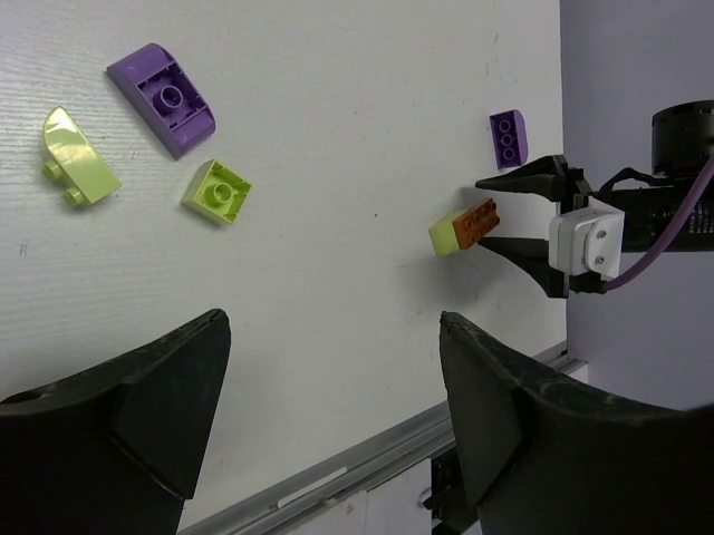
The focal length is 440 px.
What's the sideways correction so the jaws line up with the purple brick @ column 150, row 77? 11.2 centimeters to the left
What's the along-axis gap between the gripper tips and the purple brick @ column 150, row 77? 16.7 centimeters
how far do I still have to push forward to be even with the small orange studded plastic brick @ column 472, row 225 23.8 centimeters
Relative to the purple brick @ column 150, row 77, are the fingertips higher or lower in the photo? Lower
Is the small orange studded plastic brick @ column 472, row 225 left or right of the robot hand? Right
